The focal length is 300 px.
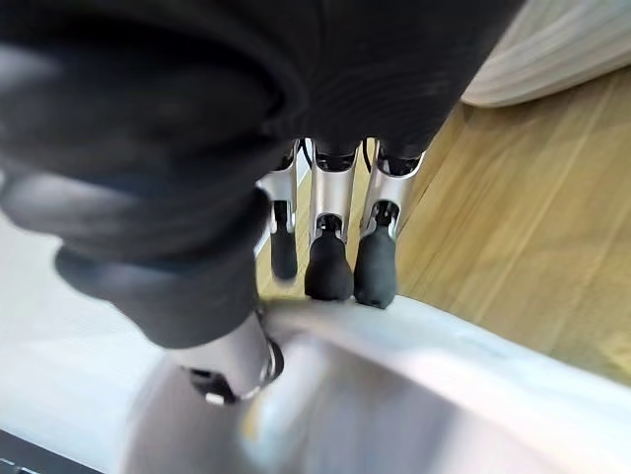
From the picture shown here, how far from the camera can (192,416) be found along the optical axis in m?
0.111

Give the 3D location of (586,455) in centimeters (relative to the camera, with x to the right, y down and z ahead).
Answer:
(8.0, 6.0, 8.2)

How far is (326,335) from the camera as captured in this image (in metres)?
0.103

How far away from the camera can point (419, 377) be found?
0.344 feet

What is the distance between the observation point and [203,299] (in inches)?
2.38

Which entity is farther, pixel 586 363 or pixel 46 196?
pixel 586 363

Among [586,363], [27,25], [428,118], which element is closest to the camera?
[27,25]

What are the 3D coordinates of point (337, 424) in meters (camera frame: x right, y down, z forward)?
(0.014, 0.079, 0.133)

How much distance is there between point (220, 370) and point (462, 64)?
8.5cm

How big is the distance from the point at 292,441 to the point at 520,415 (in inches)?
3.42

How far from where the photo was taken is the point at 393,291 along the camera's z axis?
12.3 cm

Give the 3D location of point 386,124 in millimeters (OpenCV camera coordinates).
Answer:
(19, -29, 70)

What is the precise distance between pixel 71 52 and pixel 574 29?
198mm

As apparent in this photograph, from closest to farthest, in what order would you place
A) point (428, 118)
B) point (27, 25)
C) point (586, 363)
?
point (27, 25) → point (428, 118) → point (586, 363)

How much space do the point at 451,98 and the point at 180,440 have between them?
138 millimetres

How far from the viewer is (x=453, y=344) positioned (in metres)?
0.109

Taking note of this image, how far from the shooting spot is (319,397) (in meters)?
0.135

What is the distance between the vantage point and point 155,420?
0.109 metres

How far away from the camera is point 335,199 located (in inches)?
4.97

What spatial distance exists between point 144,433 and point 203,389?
0.055 m

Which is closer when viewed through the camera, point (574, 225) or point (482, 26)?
point (482, 26)

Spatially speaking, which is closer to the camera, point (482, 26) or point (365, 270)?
point (482, 26)

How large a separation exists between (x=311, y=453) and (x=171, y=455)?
57mm
